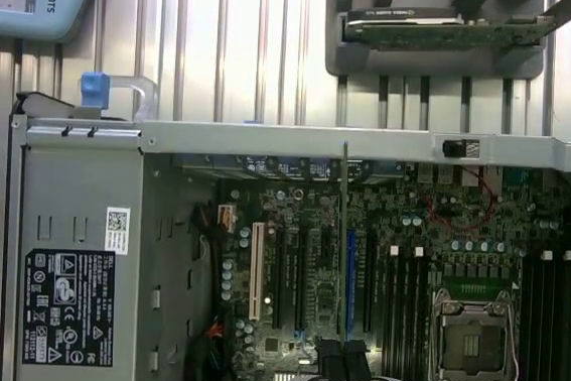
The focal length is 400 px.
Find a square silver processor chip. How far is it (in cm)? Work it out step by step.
Location: (473, 357)
Endpoints: (431, 342), (514, 347)
Apparent span = sqrt((514 - 431)**2 + (347 - 342)**2) = 83 px
Actual span ~ 7.7 cm
Depth = focal length * actual span / apparent span = 400 * 7.7 / 83 = 37.1 cm
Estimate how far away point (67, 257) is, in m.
0.218
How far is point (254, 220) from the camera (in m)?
0.364
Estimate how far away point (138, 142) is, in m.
0.214
